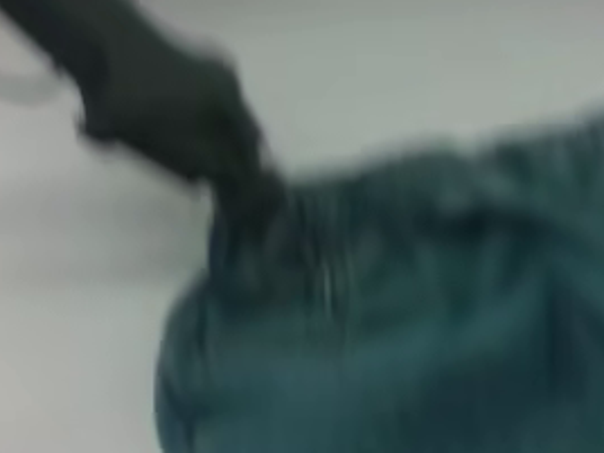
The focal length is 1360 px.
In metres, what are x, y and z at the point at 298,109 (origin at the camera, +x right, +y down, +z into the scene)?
(-0.002, -0.059, 0.691)

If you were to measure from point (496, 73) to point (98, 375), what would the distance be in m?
0.298

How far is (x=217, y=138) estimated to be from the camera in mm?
529

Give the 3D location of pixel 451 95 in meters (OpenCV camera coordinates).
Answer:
(0.075, -0.066, 0.685)

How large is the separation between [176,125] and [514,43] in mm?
275

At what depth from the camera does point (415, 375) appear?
47.4 cm

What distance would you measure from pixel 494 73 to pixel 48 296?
27.1 cm

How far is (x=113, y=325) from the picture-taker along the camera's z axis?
531 mm

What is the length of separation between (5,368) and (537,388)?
0.647 ft

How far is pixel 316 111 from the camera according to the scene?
68.6 centimetres

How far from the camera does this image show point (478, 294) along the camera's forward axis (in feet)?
1.694

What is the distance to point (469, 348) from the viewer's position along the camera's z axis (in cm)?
48.5

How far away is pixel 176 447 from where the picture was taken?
459 millimetres

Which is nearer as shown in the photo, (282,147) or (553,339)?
(553,339)

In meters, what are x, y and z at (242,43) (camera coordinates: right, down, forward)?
(-0.033, -0.102, 0.777)

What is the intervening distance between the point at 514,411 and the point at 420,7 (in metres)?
0.387

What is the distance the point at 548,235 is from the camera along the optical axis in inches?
21.32

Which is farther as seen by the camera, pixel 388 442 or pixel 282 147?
pixel 282 147

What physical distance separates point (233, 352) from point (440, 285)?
8.5 cm

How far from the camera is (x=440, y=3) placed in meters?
0.797

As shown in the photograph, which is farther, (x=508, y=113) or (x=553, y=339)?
(x=508, y=113)
